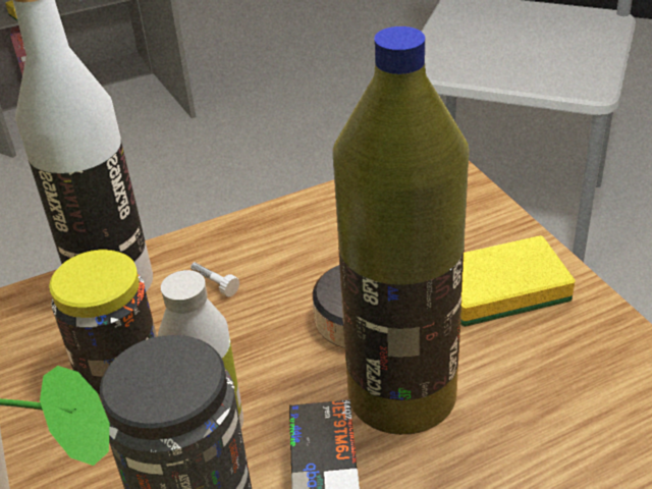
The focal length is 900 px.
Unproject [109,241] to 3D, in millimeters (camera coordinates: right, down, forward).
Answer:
(-185, -2, 782)

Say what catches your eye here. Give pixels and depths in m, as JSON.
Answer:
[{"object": "jar", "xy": [174, 417], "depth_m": 0.541}, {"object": "bolt", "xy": [224, 283], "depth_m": 0.818}, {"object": "bottle", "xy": [401, 241], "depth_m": 0.573}]

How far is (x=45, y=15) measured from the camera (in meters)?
0.67

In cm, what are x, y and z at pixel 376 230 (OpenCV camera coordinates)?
(3.2, -0.9, 57.2)

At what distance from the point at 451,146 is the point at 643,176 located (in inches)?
73.28

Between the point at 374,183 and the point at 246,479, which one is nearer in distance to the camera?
the point at 374,183

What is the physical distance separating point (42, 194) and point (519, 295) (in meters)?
0.41

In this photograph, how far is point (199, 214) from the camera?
2248 mm

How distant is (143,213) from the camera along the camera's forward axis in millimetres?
2264

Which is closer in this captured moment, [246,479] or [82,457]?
[82,457]

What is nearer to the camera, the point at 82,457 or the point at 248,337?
the point at 82,457

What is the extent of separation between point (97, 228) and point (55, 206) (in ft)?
0.12

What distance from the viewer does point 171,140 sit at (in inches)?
99.29

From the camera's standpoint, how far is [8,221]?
2.27 metres

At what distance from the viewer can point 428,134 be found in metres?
0.54

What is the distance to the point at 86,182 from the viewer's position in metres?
0.74

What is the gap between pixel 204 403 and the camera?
54.8 centimetres

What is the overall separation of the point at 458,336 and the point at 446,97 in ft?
5.37
